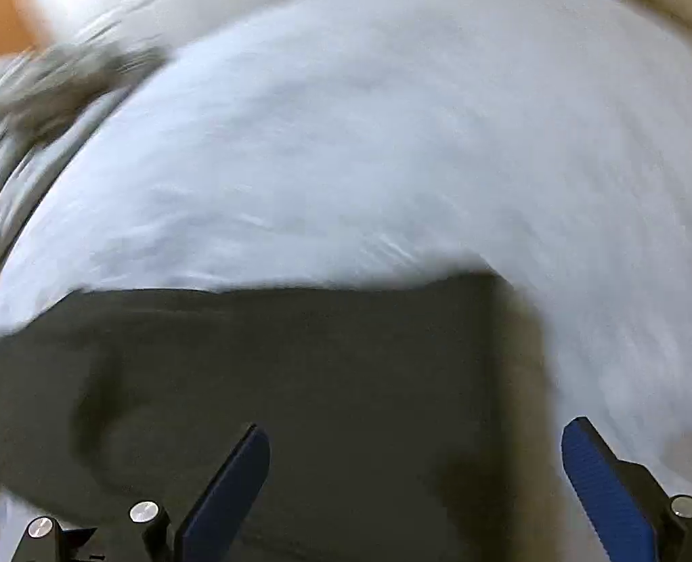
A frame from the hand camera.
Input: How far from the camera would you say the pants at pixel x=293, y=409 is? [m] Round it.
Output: 0.21 metres
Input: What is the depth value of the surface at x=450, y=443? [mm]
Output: 172 millimetres
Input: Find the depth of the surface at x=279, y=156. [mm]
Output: 410 millimetres
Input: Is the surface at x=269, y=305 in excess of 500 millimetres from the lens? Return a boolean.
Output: false
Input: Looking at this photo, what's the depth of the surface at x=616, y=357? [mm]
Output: 169 millimetres
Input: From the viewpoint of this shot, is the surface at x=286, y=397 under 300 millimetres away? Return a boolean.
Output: true
